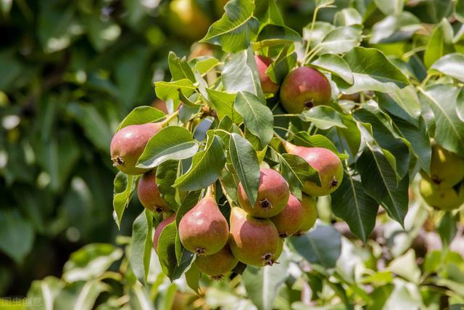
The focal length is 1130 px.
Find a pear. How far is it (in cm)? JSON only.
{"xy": [204, 228], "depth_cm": 134.6}
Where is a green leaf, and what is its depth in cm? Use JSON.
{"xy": [383, 182], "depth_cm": 158.8}
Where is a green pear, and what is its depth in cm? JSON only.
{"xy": [253, 239], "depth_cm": 135.9}
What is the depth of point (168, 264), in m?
1.442
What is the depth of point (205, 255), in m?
1.399
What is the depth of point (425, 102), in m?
1.673
